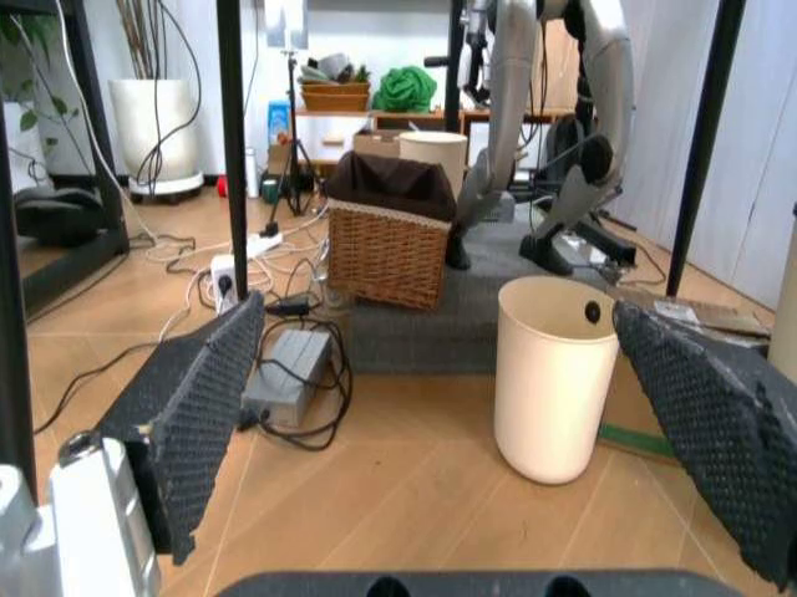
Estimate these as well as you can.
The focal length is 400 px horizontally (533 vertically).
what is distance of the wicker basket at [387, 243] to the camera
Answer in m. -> It's about 1.012 metres away.
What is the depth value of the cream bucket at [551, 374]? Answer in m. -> About 0.679 metres.
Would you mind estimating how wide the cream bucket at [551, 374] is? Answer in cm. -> About 19.8 centimetres.
